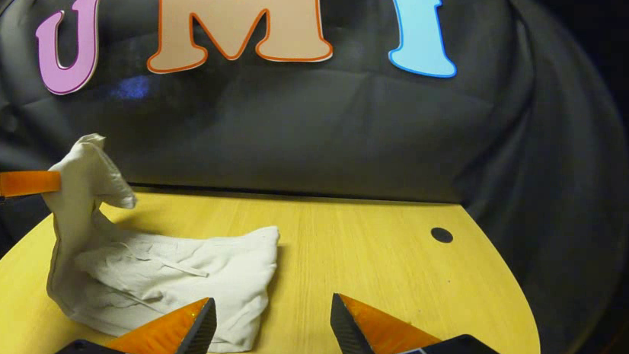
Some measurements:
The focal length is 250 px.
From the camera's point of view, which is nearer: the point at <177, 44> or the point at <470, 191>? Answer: The point at <177, 44>.
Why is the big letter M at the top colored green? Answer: The letter M isn't green; it is tan with an orange-brown outline.
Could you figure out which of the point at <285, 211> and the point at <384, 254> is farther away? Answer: The point at <285, 211>.
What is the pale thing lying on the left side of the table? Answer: A piece of whitish fabric
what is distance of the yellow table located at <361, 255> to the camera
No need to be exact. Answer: Approx. 17 in.
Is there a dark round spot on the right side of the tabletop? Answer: Yes, there is a dark round spot toward the right side of the tabletop.
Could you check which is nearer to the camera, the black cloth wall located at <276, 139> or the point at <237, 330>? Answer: The point at <237, 330>.
